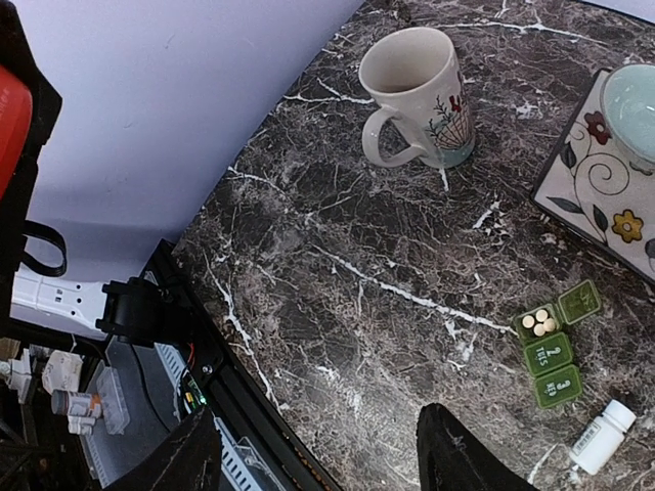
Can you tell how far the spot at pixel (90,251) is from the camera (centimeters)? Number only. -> 55.1
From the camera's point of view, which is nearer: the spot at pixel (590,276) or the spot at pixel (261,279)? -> spot at pixel (590,276)
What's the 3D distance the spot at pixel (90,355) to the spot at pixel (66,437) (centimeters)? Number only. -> 277.4
